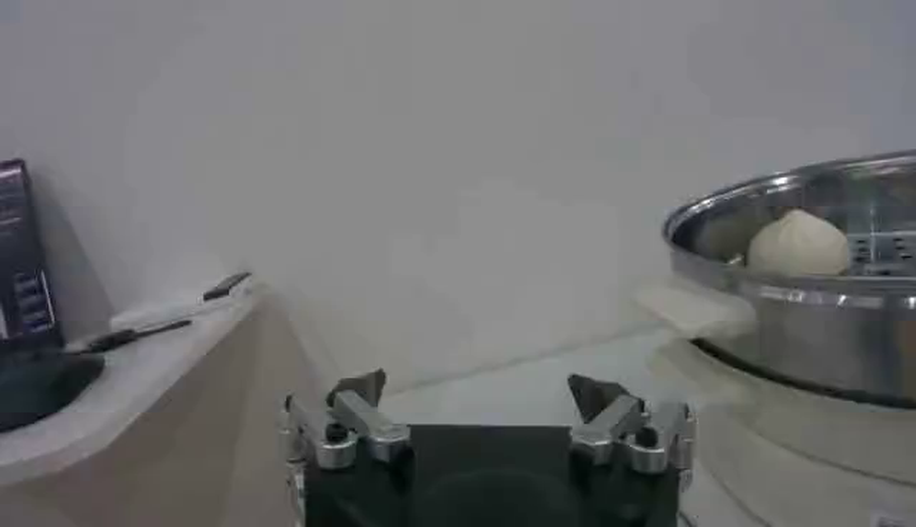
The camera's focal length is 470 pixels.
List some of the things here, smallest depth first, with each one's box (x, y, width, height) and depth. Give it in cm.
metal steamer pot: [664, 150, 252, 258]; 25.2 cm
white steamed bun: [747, 209, 103, 66]; 39.5 cm

